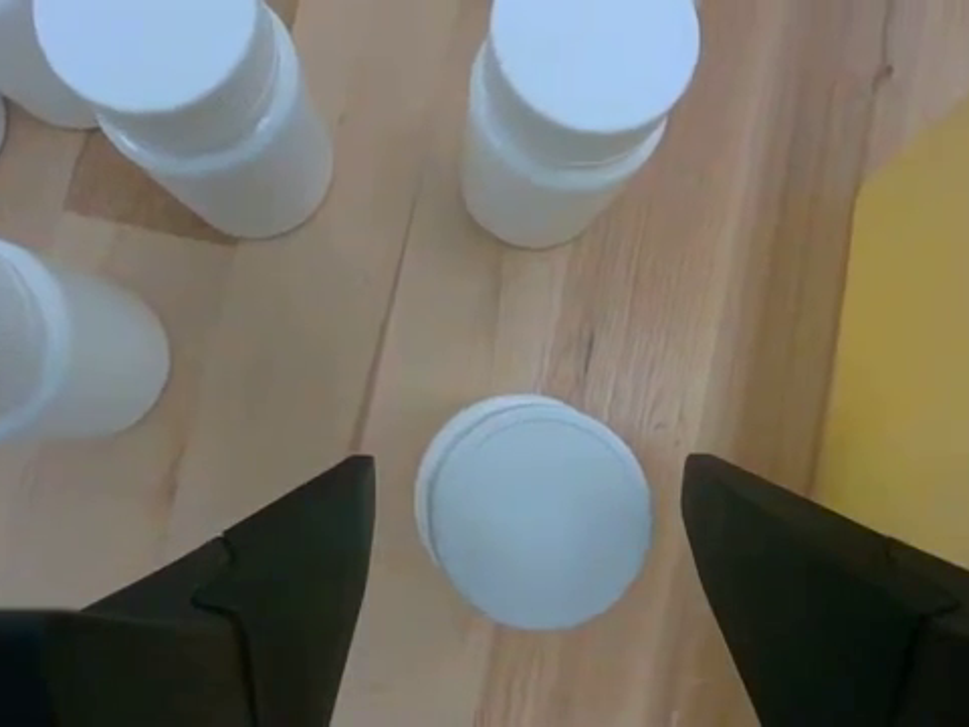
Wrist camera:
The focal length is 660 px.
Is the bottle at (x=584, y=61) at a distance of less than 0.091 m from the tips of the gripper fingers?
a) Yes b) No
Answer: a)
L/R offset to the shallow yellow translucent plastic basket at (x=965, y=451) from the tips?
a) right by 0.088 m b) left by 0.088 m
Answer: a)
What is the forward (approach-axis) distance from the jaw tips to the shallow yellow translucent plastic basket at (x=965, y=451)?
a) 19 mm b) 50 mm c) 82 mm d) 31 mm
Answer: a)
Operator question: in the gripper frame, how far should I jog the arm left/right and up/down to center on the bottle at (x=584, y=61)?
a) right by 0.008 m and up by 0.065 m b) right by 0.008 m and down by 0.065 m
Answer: a)
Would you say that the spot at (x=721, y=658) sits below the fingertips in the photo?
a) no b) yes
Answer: b)
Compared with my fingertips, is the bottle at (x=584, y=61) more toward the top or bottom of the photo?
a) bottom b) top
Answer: b)
